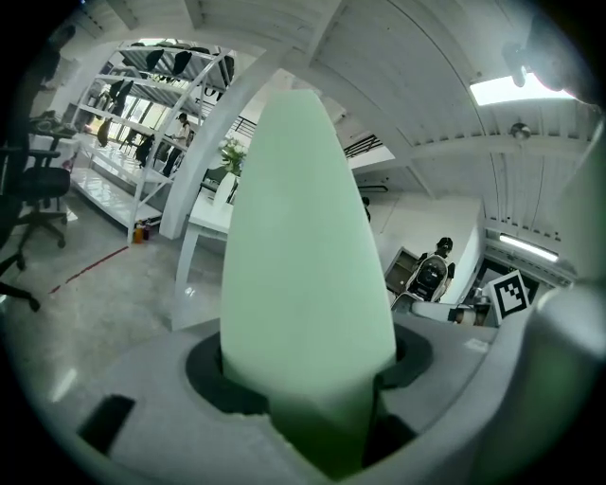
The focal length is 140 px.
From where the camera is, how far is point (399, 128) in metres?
1.61

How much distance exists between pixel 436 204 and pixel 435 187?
1.194 ft

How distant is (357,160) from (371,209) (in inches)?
58.78

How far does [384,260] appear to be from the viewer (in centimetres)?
299.9

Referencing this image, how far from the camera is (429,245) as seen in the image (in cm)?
222.4

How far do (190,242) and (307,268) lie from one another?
632mm

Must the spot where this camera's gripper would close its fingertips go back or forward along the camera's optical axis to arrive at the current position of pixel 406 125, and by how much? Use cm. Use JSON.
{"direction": "forward", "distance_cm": 137.2}

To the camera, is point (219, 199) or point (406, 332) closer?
point (406, 332)

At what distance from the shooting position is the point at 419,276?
113.9cm

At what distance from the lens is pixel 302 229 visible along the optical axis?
2.61 inches

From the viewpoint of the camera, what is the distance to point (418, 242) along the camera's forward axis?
2.46m

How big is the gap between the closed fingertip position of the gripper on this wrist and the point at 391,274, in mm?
2310

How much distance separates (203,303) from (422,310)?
1.29 metres

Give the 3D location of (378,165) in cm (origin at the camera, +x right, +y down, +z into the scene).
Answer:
(149.3, -155.6, 255.0)

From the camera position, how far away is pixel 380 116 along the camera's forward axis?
1.50m

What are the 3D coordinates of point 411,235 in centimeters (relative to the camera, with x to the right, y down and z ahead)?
(225.8, -11.9, 264.3)

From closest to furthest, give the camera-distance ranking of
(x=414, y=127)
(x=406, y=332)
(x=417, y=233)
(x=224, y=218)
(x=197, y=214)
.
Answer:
(x=406, y=332)
(x=197, y=214)
(x=224, y=218)
(x=414, y=127)
(x=417, y=233)

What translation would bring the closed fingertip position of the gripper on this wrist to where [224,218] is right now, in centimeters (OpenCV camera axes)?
(-40.8, -16.6, 54.0)

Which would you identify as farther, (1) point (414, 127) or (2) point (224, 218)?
(1) point (414, 127)

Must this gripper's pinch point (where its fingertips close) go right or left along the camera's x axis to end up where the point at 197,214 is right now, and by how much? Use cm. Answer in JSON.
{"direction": "left", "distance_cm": 43.4}

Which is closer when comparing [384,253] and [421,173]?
[421,173]

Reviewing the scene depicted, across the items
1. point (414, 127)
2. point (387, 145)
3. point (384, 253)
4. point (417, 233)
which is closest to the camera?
point (414, 127)

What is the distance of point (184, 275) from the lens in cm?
51.7

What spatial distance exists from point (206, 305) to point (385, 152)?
3539 millimetres

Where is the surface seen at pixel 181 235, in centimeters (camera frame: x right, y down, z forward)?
(-156.9, -7.0, 147.4)

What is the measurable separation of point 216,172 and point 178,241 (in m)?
1.07

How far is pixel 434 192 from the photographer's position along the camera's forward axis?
89.17 inches
